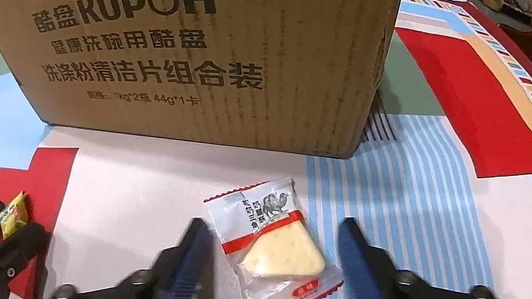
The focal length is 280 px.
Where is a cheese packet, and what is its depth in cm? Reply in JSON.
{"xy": [285, 274], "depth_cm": 10.4}
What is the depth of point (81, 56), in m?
0.107
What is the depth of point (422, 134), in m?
0.158
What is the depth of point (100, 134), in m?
0.159
